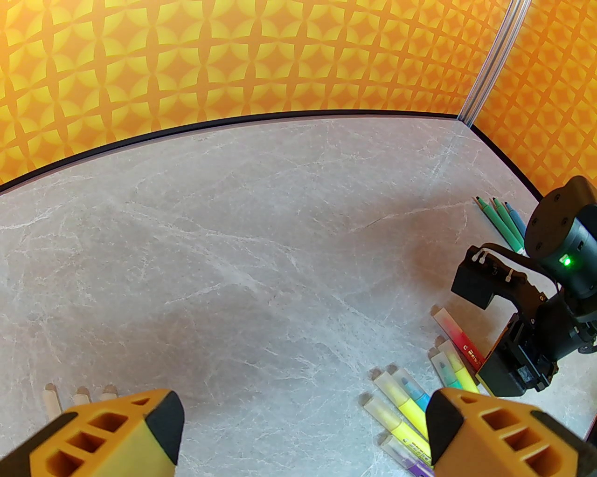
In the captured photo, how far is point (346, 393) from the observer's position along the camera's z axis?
0.826ft

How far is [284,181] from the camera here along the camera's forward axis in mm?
395

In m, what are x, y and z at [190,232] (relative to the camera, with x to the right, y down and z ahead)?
(-0.115, -0.020, 0.324)

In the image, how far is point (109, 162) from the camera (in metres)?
0.368

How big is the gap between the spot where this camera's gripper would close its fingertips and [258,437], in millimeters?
165

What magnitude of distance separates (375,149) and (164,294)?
1.269 ft

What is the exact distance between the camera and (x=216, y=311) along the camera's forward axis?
0.910 ft

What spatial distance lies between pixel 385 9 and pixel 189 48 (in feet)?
1.116

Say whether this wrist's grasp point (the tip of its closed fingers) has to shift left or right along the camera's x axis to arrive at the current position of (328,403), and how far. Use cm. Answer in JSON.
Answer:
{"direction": "right", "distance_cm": 3.1}

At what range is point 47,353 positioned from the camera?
0.209m

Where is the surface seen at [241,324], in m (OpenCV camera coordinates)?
(-0.050, 0.066, 0.274)

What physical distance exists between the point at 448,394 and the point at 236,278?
0.804 feet

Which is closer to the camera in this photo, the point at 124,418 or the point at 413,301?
the point at 124,418

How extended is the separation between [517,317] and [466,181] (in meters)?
0.338

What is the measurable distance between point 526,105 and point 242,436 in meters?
0.865

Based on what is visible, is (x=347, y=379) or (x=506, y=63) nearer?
(x=347, y=379)

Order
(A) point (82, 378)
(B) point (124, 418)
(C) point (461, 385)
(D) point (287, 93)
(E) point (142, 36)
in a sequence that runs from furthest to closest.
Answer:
(D) point (287, 93) > (E) point (142, 36) > (C) point (461, 385) > (A) point (82, 378) > (B) point (124, 418)

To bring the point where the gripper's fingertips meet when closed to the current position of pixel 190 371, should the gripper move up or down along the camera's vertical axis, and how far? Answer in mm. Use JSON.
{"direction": "down", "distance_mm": 56}

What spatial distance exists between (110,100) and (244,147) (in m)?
0.221

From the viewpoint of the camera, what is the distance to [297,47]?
417 mm

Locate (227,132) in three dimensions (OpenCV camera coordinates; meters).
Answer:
(-0.106, -0.181, 0.444)

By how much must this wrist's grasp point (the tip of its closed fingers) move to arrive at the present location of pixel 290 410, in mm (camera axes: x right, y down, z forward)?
(0, 87, 144)

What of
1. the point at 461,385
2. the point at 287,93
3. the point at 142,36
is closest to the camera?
the point at 461,385

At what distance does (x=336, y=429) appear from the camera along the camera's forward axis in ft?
0.757

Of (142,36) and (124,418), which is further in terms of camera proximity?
(142,36)

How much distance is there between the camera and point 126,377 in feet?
0.728

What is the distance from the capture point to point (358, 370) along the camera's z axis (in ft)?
0.876
